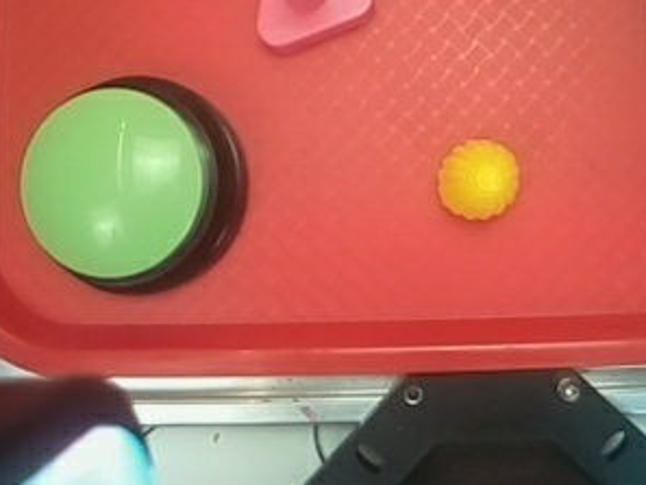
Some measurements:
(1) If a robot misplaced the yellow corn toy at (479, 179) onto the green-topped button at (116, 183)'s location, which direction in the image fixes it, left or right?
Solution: right
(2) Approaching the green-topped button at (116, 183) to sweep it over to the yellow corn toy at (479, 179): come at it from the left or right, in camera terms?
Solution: left
